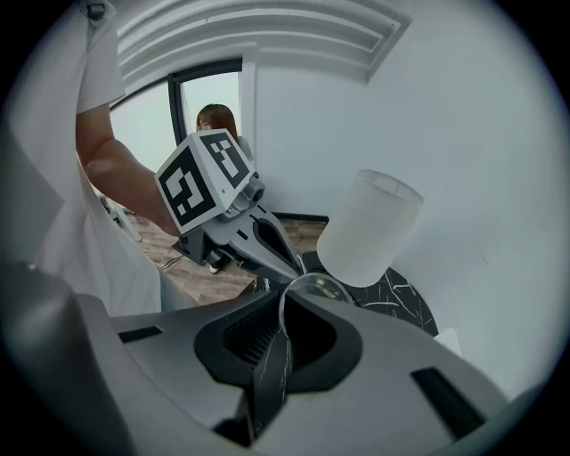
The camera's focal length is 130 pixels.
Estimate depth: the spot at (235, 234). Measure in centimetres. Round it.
Estimated at 12 centimetres.
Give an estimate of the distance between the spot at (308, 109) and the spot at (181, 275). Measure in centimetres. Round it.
191 centimetres
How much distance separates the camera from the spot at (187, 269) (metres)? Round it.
It's 1.14 metres away.
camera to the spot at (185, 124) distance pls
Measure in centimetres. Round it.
Looks like 103 centimetres.
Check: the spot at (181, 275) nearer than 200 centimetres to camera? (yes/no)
Yes
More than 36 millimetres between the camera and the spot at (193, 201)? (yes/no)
Yes
